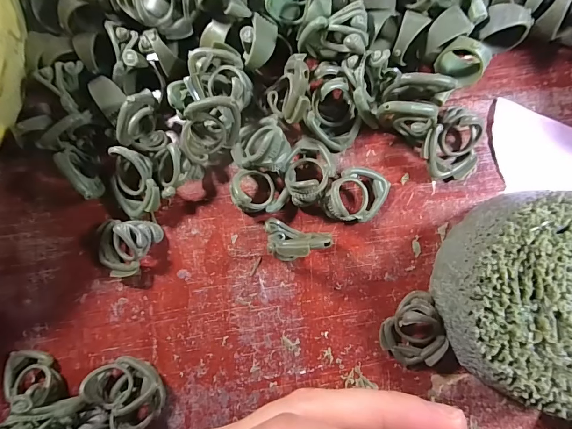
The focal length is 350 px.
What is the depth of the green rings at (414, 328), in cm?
19.3
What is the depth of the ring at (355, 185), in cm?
19.2
